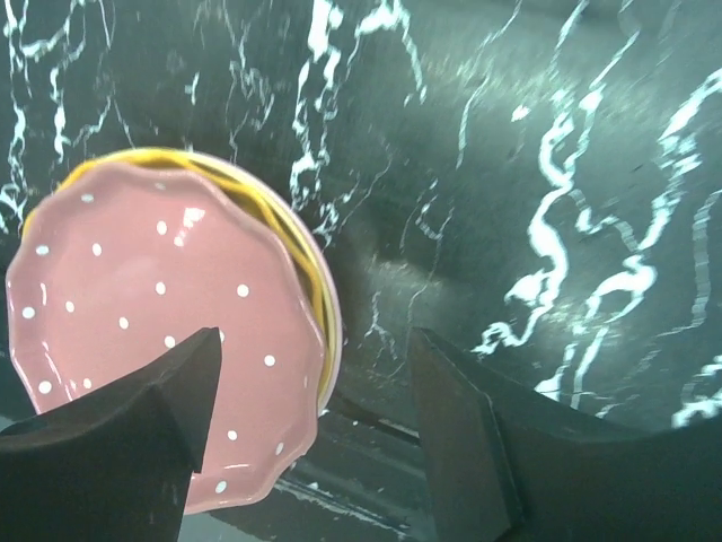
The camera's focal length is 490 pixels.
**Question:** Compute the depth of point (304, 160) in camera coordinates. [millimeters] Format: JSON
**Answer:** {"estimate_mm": 279}

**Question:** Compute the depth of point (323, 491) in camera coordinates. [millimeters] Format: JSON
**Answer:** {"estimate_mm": 327}

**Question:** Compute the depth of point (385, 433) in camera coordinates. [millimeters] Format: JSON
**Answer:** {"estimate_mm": 309}

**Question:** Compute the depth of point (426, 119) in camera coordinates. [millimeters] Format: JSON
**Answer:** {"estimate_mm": 262}

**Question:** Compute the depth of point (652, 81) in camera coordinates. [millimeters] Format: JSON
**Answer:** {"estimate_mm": 239}

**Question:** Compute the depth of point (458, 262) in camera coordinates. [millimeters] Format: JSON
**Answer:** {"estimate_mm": 275}

